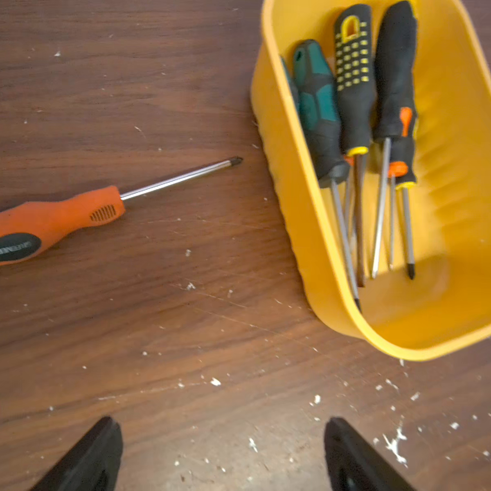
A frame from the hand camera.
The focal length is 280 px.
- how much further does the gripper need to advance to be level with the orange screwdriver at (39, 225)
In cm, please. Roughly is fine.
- 9 cm in the pointing direction.
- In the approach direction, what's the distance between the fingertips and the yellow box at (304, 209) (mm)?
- The yellow box at (304, 209) is 107 mm ahead.
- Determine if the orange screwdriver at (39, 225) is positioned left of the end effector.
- Yes
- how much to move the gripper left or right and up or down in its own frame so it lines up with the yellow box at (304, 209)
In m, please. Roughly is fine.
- Move 0.05 m right and 0.04 m up.
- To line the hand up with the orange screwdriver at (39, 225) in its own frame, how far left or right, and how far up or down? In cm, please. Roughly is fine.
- It's 11 cm left and 3 cm up.
